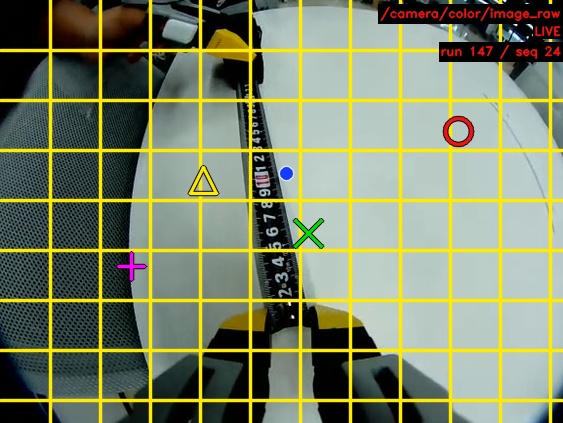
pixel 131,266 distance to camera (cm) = 14.6
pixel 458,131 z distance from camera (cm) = 17.0
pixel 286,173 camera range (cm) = 16.3
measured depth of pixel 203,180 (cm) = 16.8
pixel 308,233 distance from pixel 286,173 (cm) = 5.2
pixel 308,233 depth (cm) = 14.4
